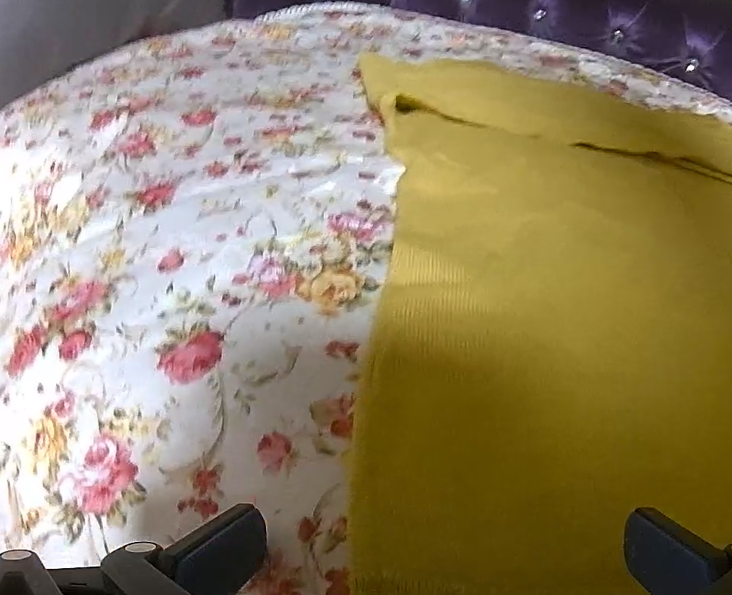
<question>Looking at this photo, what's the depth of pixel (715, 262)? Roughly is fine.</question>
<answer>About 0.29 m.</answer>
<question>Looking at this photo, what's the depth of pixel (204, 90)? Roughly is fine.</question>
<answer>About 0.43 m.</answer>
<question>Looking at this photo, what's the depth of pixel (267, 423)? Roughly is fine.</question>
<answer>About 0.19 m.</answer>
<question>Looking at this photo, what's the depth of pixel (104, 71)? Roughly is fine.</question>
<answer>About 0.47 m.</answer>
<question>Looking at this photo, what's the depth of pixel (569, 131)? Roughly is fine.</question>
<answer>About 0.40 m.</answer>
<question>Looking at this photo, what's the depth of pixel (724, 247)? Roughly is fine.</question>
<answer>About 0.31 m.</answer>
